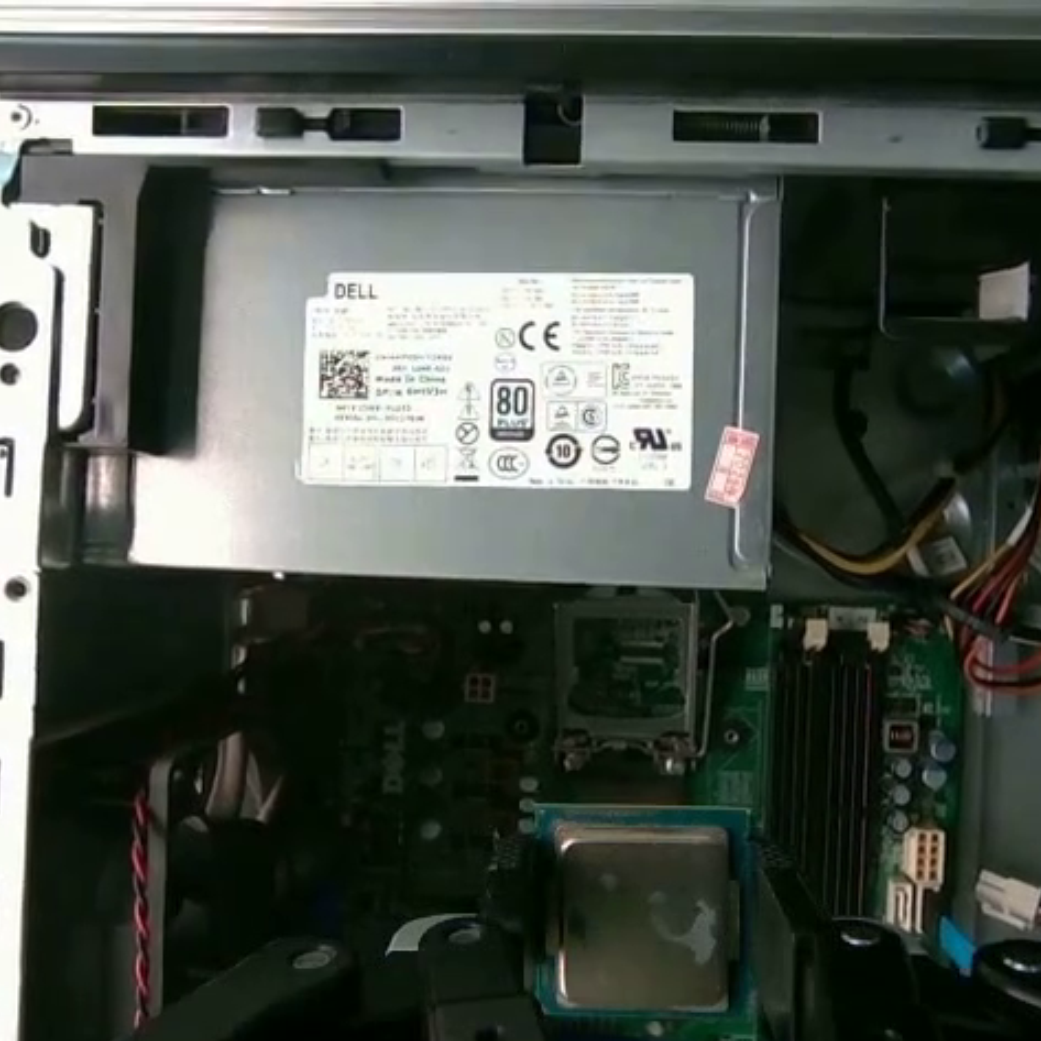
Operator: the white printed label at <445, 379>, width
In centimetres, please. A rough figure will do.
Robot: approx. 4 cm
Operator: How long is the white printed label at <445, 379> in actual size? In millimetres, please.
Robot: approx. 77 mm
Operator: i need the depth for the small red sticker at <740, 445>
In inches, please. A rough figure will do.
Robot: approx. 7 in
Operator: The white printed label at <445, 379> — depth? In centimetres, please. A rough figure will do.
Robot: approx. 17 cm
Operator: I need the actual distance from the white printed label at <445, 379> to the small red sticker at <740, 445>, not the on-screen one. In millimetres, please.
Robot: approx. 60 mm
